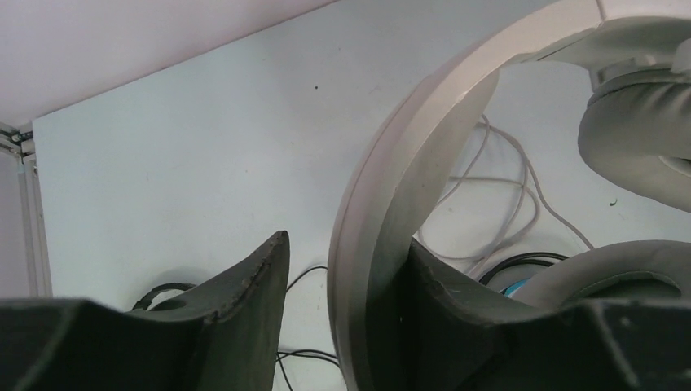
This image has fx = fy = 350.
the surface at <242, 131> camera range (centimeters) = 52
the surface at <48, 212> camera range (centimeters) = 51
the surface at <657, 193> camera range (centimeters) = 12
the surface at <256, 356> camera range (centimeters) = 9
